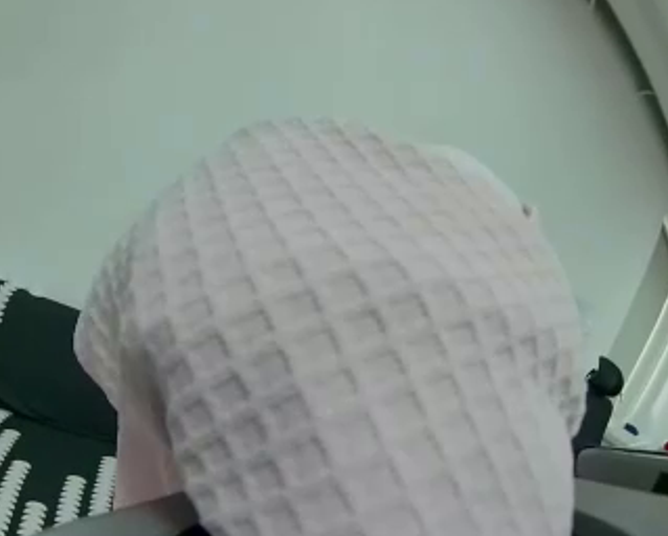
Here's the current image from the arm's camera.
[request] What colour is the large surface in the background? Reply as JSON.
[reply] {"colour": "pale green"}
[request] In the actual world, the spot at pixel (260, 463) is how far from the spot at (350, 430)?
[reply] 20 mm
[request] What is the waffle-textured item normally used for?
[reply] A waffle-textured cloth is normally used for wiping or drying things.
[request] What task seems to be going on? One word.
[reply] Grasping
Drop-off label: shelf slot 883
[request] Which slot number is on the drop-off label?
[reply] The drop-off label says slot 883.
